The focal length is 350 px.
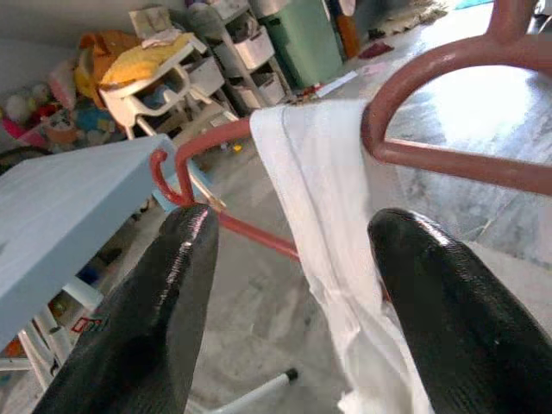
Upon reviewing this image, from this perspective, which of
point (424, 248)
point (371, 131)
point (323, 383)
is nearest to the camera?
point (424, 248)

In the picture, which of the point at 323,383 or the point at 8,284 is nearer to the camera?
the point at 8,284

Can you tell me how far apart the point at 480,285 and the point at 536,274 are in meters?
0.963

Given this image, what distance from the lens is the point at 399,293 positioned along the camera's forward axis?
8.5cm

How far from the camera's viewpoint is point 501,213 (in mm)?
968

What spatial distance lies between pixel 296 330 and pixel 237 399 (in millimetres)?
234

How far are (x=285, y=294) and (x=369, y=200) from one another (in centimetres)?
97.6

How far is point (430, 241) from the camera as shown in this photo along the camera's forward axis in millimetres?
77

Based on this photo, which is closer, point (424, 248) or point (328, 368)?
point (424, 248)

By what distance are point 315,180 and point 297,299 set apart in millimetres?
944

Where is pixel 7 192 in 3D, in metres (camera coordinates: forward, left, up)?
(0.739, 0.586, 0.028)

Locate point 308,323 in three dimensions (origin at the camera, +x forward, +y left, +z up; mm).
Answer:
(986, -83, -335)

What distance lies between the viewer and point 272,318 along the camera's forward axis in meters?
1.050

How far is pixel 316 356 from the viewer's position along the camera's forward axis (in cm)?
90.6

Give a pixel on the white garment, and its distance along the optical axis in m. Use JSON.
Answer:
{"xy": [318, 197], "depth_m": 0.170}

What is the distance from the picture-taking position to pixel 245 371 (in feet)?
3.157

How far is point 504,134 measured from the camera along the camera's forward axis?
3.854ft

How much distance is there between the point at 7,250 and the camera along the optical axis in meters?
0.457
